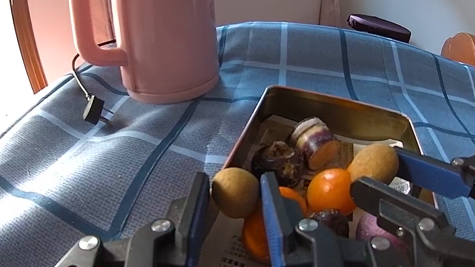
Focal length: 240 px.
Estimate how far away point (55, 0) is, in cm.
62.3
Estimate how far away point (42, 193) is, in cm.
14.2
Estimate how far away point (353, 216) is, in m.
0.150
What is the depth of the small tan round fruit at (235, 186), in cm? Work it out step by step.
Physical size ≈ 2.6 cm
Edge pixels: (235, 167), (235, 218)
Size in pixels = 218 - 167 = 51 px
Depth = focal length * physical size / size in pixels = 240 * 2.6 / 51 = 12.2 cm
